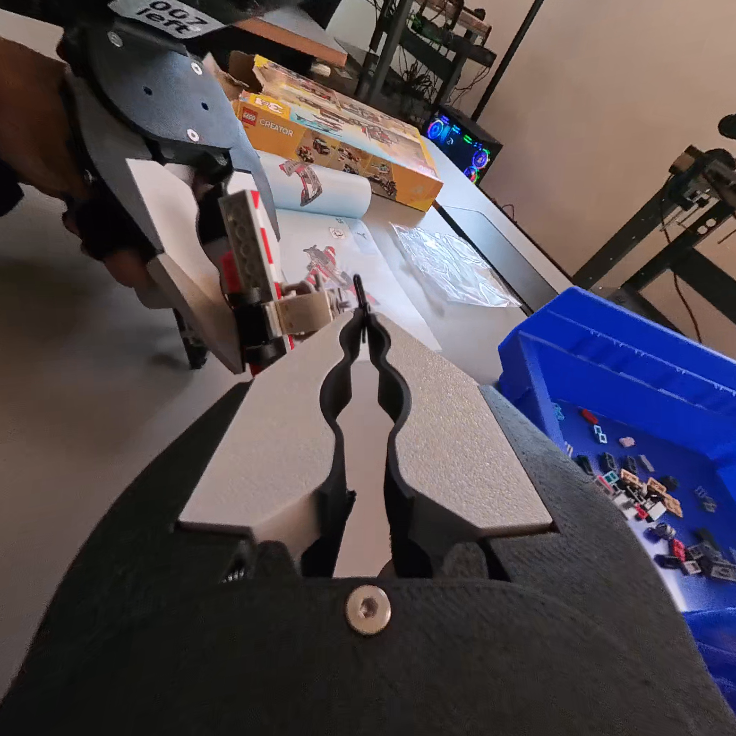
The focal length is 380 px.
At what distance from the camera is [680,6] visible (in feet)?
6.230

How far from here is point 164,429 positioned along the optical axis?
0.204 metres

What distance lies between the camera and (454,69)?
8.250ft

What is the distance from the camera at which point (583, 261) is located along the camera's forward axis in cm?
251.4

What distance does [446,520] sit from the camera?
2.69 inches

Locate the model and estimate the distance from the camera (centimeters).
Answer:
(259,287), 16.3 centimeters

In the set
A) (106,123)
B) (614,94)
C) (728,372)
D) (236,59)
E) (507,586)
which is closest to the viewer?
(507,586)

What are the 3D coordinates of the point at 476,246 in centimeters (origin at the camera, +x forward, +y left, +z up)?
(52.0, -15.0, 17.1)

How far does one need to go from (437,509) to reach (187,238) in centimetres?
16.1

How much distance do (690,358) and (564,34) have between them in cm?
311.0

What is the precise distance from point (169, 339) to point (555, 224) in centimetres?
293.7

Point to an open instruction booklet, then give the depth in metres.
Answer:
[338,238], 0.382 metres

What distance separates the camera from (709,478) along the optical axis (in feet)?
1.257

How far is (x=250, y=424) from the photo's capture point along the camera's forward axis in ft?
0.277

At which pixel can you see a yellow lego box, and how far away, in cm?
(342, 141), 43.7 cm

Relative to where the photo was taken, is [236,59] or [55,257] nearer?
[55,257]

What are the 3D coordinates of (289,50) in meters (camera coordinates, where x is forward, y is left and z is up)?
(0.987, 0.216, 0.864)

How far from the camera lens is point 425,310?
1.219 ft

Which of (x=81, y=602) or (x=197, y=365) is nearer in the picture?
(x=81, y=602)

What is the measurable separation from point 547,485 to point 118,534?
7.6 cm

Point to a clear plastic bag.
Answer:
(450, 268)
